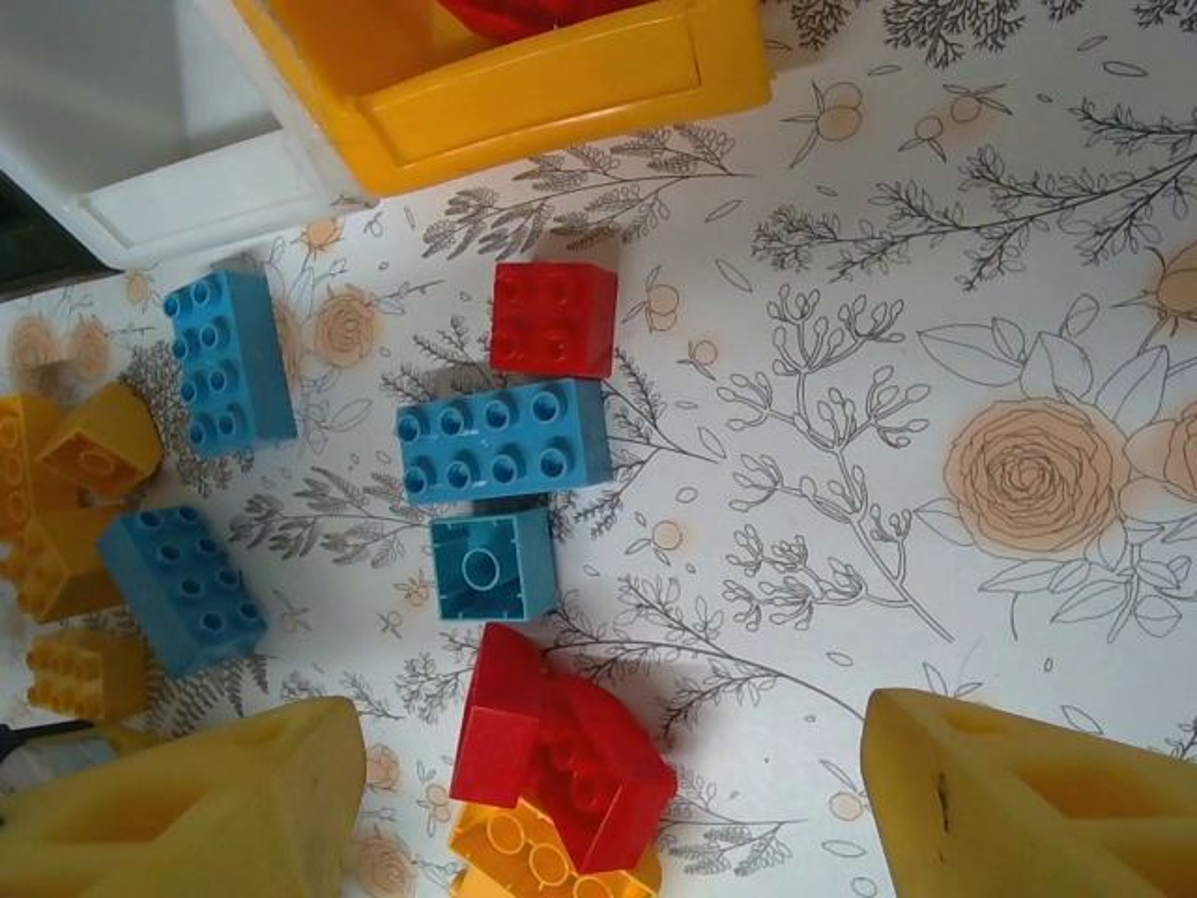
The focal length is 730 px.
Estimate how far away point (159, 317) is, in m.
0.301
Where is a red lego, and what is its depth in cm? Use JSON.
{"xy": [554, 309], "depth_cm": 20.6}
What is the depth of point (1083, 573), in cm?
17.6
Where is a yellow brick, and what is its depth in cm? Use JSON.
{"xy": [57, 569], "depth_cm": 27.6}
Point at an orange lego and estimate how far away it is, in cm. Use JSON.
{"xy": [105, 448], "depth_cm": 28.5}
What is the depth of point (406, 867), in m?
0.265
